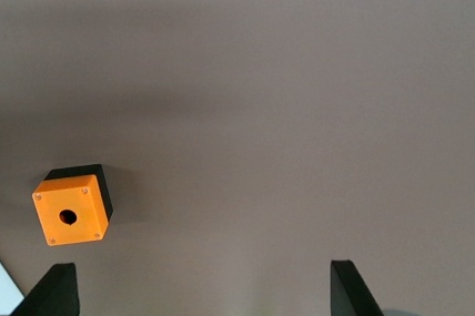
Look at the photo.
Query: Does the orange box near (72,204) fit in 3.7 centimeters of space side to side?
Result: no
